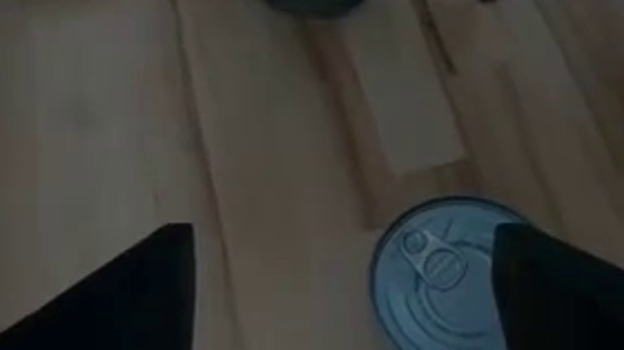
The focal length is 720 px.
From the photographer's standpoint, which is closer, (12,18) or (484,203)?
(484,203)

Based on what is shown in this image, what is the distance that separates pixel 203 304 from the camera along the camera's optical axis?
0.362m

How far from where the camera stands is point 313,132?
1.309 ft

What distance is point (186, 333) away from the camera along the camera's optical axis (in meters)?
0.097

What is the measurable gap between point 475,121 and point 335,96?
78 mm

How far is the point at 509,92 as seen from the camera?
1.321 ft

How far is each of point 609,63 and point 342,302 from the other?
0.201m

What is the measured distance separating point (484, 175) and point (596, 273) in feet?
0.984

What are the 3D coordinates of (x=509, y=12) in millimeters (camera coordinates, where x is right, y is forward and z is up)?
(116, 425, 96)

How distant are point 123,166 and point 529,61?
0.772ft

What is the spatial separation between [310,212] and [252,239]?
3.3 cm

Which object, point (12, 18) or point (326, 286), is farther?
point (12, 18)

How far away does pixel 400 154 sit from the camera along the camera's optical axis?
39.1 centimetres

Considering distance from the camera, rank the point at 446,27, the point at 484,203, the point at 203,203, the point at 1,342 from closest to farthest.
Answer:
the point at 1,342
the point at 484,203
the point at 203,203
the point at 446,27

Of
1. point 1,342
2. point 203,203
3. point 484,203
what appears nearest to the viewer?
point 1,342

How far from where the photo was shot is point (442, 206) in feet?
1.128

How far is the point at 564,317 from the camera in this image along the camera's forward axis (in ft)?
0.284

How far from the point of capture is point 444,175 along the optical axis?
38.4 cm

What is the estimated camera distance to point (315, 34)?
1.400 feet

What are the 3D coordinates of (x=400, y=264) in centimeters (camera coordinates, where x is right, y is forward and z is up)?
(3.9, 33.3, -4.0)

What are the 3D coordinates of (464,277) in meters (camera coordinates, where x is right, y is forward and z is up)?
(0.068, 0.330, -0.045)

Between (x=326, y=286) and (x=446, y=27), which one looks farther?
(x=446, y=27)
